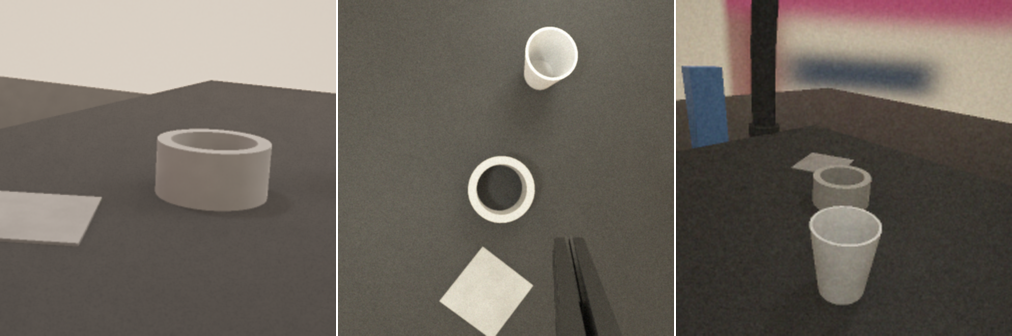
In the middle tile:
Operator: Say the depth of the cup at pixel (549, 57). Measure in mm. A rough figure will do. Just the number.
Robot: 454
Operator: I want to know how far the tile at pixel (486, 293) is from the camera. Measure in mm. A rough figure will do. Just the number.
Robot: 453
Operator: what depth is the spot at (538, 105) at
Measure in mm. A rough figure will do. Just the number.
Robot: 470
Operator: What's the range from the camera to the spot at (637, 323), in mm? A rough figure will do. Just the number.
Robot: 479
Operator: Where along the depth axis is the spot at (342, 320), counting from the camera, in mm? A rough figure will do. Just the number.
Robot: 435
Operator: Less than 1000 millimeters from the camera: is that where the spot at (602, 195) is?
Robot: Yes.
Operator: What depth would a depth sensor at the camera report for the spot at (510, 231), in mm? A rough figure will do. Just the number.
Robot: 461
Operator: camera to the spot at (456, 287) distance pls
Measure in mm. A rough figure will do. Just the number.
Robot: 449
